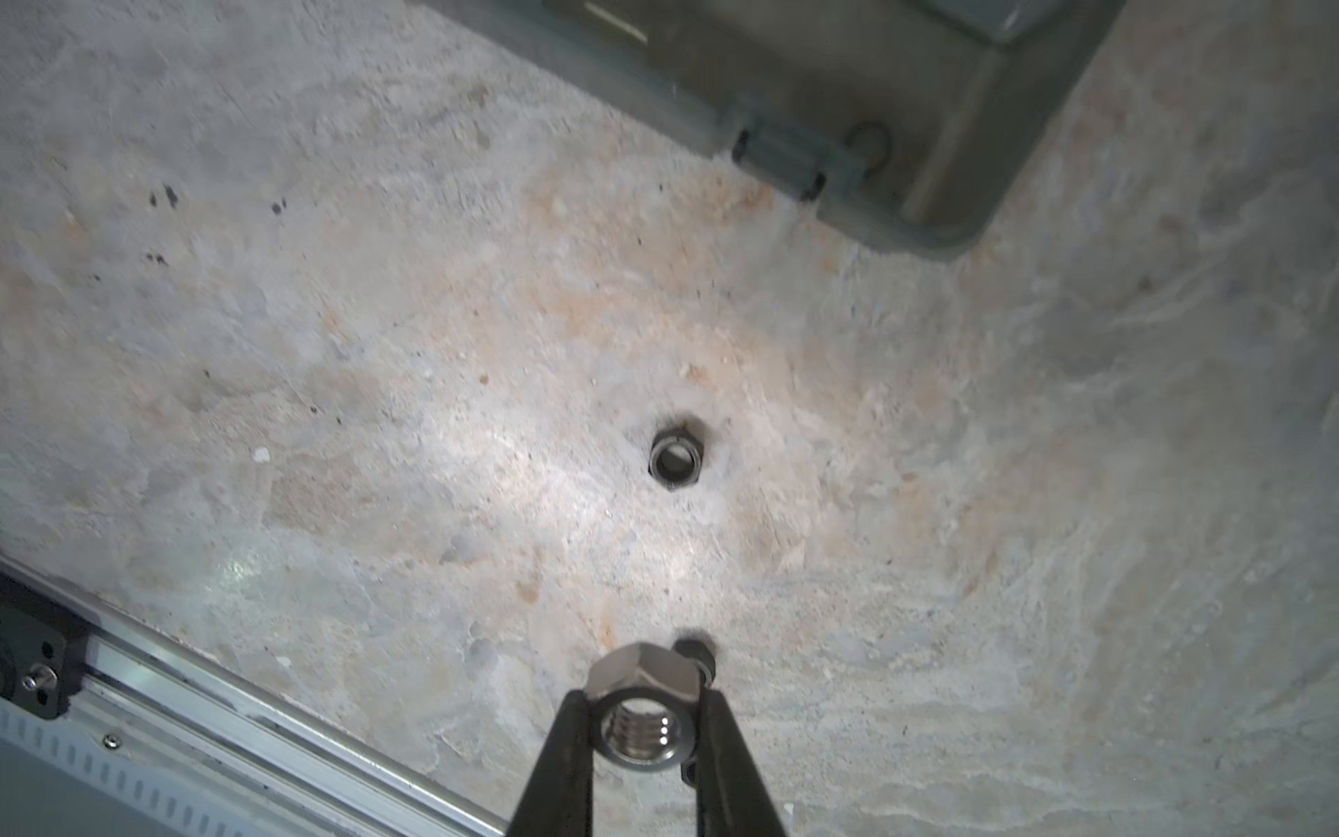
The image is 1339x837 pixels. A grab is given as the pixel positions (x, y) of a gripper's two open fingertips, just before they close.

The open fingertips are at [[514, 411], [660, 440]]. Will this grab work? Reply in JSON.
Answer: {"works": false, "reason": "finger_hits_object"}

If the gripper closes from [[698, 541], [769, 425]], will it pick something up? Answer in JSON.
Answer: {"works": false, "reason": "misses"}

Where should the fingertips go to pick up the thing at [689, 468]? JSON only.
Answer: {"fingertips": [[626, 444], [729, 465]]}

